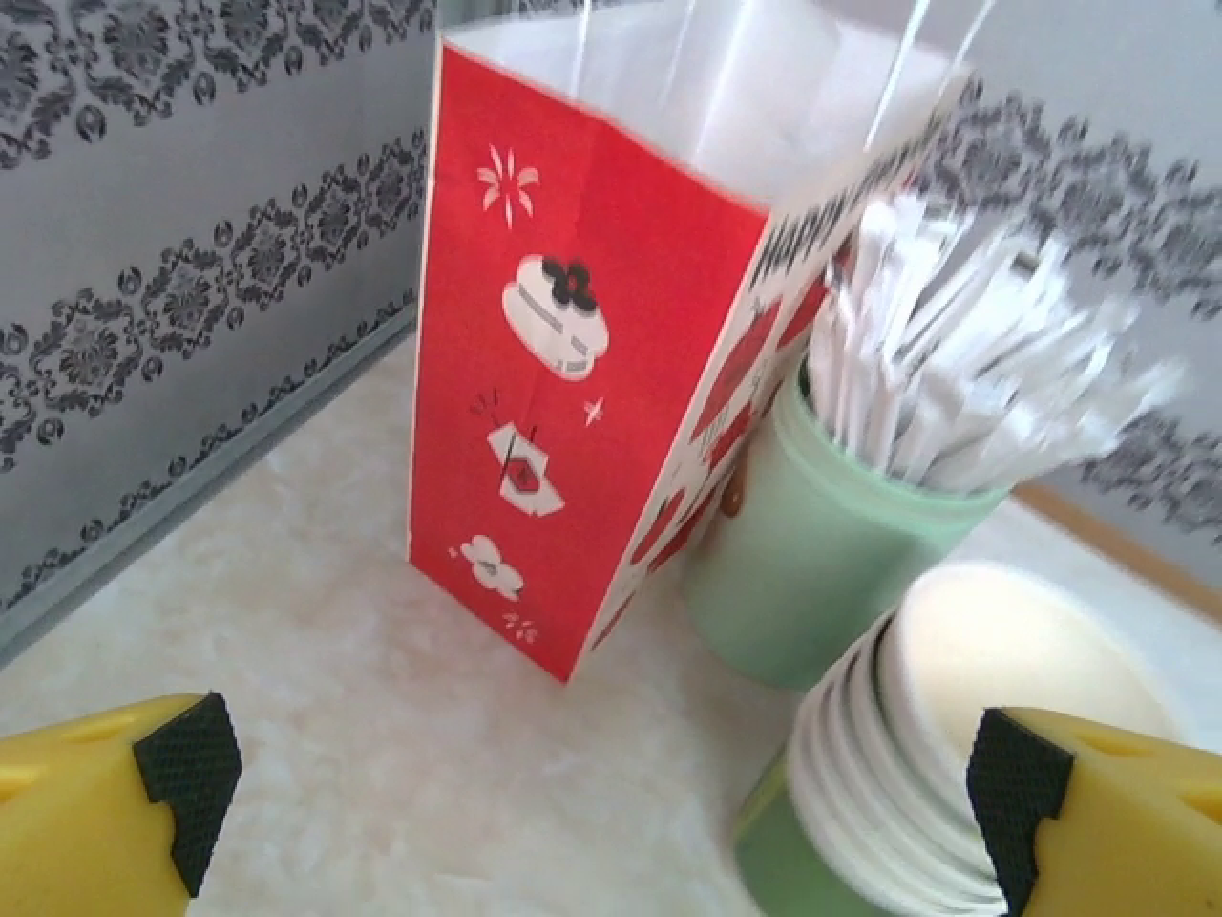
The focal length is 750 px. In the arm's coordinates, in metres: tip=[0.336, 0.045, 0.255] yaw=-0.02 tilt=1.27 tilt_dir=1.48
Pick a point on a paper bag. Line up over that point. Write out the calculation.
Paper bag: pixel (625, 262)
Going straight down, the gripper lands: below the image
Gap right in the image ≈ 0.010 m
Gap up in the image ≈ 0.154 m
Image right, in the arm's axes = (cos(yaw), sin(yaw)) = (cos(-0.02), sin(-0.02)) = (1.000, -0.020)
Image up, in the arm's axes = (-sin(yaw), cos(yaw)) = (0.020, 1.000)
Move = gap right * image right + gap up * image up = 0.010 * (1.000, -0.020) + 0.154 * (0.020, 1.000) = (0.013, 0.154) m
New position = tip + move = (0.336, 0.045) + (0.013, 0.154) = (0.349, 0.199) m
Length of the move = sqrt(0.013^2 + 0.154^2) = 0.155 m
Lined up already (within 0.02 m)? 0.155 >= 0.02, so no
